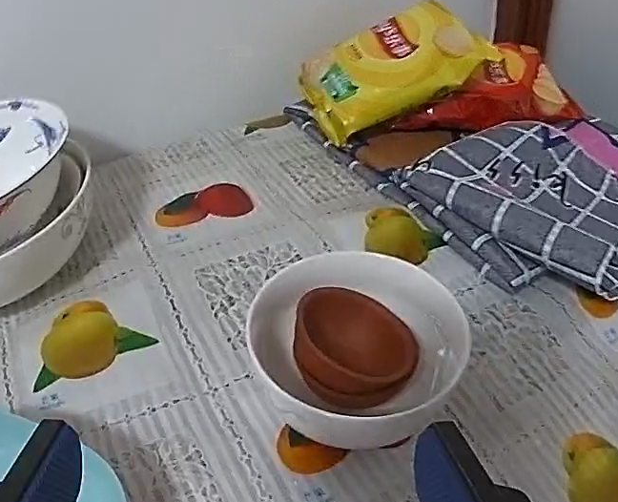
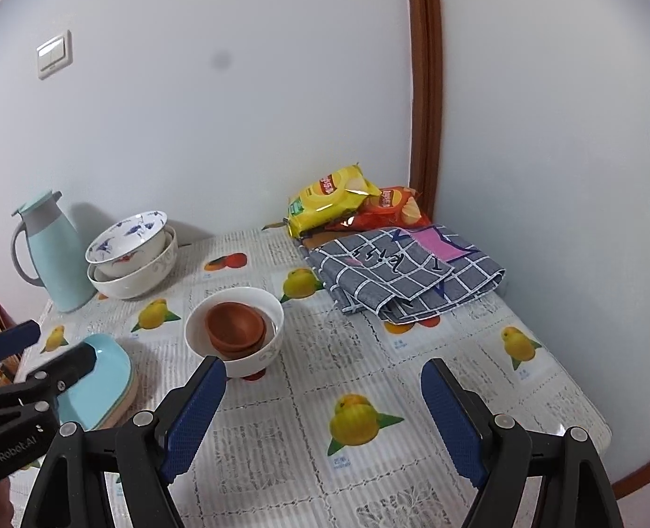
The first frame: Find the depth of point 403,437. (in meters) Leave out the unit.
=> 0.295
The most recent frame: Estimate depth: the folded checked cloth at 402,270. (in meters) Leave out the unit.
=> 0.428
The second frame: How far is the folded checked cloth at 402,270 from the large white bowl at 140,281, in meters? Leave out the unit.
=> 0.420
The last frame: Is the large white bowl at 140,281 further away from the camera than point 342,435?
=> yes
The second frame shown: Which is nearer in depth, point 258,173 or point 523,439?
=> point 523,439
